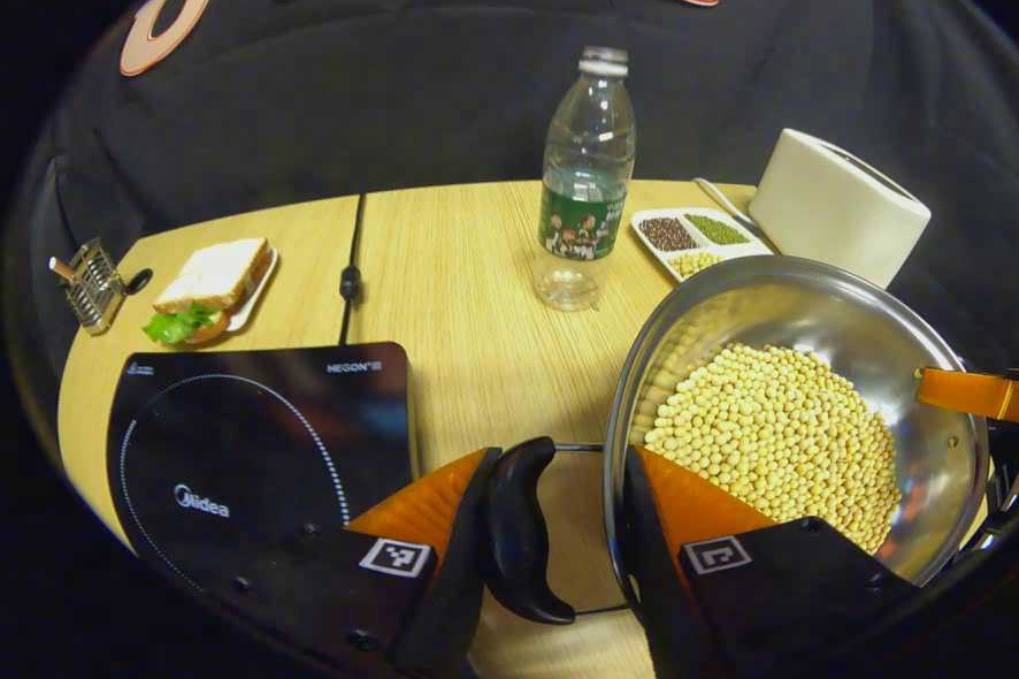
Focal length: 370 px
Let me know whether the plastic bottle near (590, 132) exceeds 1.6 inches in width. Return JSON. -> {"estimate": true}
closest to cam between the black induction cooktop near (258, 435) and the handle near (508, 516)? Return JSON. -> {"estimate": "handle"}
